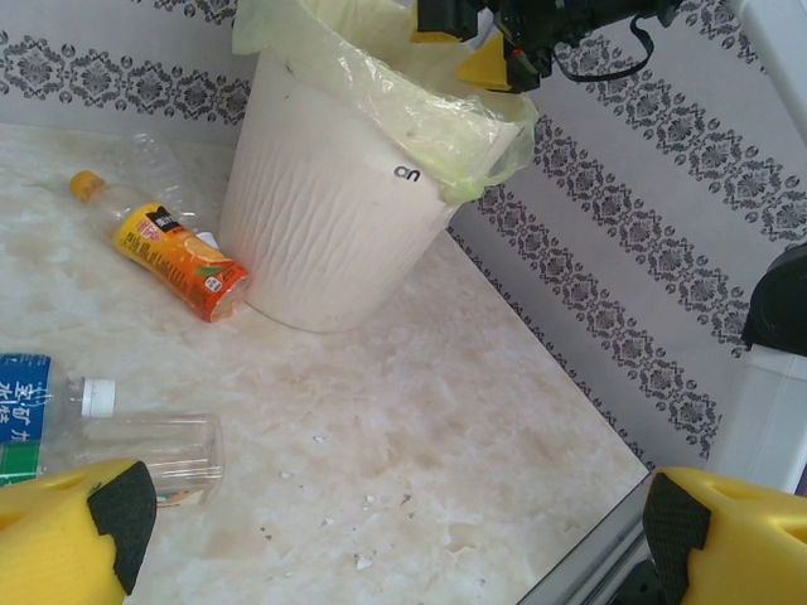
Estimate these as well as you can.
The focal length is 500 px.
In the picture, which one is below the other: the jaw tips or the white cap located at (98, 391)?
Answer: The jaw tips.
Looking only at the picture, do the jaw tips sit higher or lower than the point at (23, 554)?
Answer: Higher.
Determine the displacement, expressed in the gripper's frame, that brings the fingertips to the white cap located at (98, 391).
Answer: 218 mm to the left, then 141 mm down, then 224 mm forward.
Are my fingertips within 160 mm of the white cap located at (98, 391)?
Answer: No.
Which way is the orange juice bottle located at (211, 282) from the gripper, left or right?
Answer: left
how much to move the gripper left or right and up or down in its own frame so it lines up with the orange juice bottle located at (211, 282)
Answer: 179 mm to the left, then 115 mm down.
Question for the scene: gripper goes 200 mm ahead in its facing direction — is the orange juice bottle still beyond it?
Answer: Yes.
